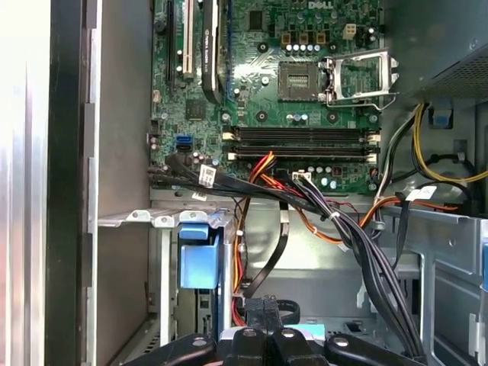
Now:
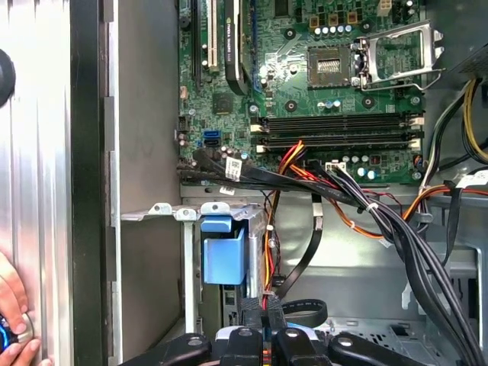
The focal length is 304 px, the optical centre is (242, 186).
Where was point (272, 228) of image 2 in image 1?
[242, 233]
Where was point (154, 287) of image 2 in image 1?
[123, 290]
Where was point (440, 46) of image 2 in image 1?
[396, 72]
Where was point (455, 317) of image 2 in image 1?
[401, 314]
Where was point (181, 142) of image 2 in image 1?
[153, 146]
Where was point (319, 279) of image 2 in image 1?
[282, 281]
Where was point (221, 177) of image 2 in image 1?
[194, 183]
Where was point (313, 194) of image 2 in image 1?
[280, 202]
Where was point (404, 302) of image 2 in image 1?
[359, 301]
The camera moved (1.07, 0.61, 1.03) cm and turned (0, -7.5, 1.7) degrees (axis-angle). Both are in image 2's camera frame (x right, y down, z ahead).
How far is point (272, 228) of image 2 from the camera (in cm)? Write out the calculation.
Match in image 1: (242, 233)
Lens distortion: small
Corrected for the turn = (242, 233) rotated by (0, 7.5, -1.7) degrees = (283, 233)
Shift in x = 283 - 272 = 11 px
Pixels from centre = 283 - 242 = 41 px
Depth = (focal length * move right - pixels from centre * move ahead) / shift = (304 * 1.07 - 41 * 1.03) / 11 = (325.28 - 42.23) / 11 = 283.05 / 11 = 25.7 cm
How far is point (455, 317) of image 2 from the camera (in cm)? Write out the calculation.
Match in image 1: (401, 314)
Lens distortion: small
Corrected for the turn = (401, 314) rotated by (0, 7.5, -1.7) degrees = (460, 319)
Shift in x = 460 - 455 = 5 px, too small to triangulate
Estimated depth ≈ 18.7 cm
